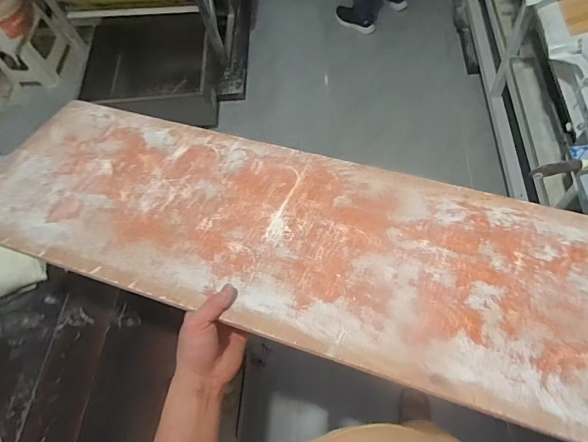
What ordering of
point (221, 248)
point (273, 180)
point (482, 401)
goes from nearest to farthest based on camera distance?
point (482, 401) < point (221, 248) < point (273, 180)

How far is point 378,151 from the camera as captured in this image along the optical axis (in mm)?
1976

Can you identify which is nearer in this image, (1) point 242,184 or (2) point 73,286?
(1) point 242,184

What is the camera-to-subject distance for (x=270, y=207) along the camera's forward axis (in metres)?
0.594

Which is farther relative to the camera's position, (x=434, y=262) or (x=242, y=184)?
(x=242, y=184)

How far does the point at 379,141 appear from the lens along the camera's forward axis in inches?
79.46

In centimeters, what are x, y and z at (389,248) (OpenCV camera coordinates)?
(13.0, 3.7, 51.4)

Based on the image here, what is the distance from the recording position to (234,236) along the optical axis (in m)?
0.573

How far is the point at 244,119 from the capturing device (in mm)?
2224

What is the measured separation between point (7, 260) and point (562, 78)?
61.51 inches

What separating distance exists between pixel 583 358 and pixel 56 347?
961 millimetres

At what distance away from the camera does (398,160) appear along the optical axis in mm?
1921

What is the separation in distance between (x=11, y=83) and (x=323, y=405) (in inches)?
93.13

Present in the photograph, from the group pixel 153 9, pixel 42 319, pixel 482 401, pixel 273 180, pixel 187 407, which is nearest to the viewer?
pixel 482 401

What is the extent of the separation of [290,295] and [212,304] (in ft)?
0.306

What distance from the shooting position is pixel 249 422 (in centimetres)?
127.8

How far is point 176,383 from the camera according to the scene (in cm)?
47.4

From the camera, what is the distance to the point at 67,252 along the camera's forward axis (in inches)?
23.73

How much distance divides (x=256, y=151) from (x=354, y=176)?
171 mm

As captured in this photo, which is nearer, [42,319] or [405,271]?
[405,271]

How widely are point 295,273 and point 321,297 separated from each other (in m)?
0.050

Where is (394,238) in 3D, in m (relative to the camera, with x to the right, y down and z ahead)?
(0.139, 0.025, 0.521)

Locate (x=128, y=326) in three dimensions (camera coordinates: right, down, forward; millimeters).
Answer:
(-345, 231, 886)
